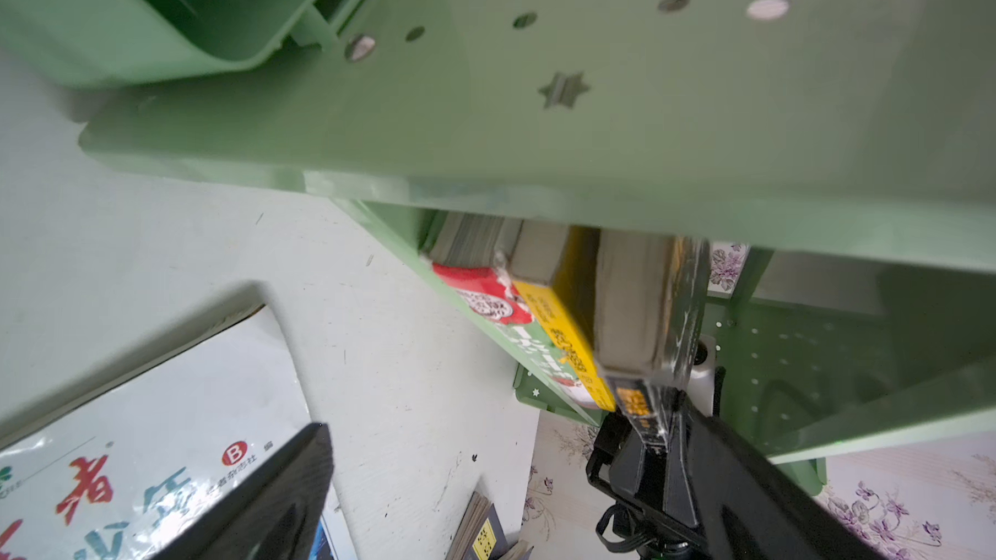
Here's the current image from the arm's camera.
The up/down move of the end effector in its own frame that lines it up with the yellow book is 3.6 cm up.
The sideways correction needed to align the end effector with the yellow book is 1.3 cm to the right.
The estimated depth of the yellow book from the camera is 10.4 cm.
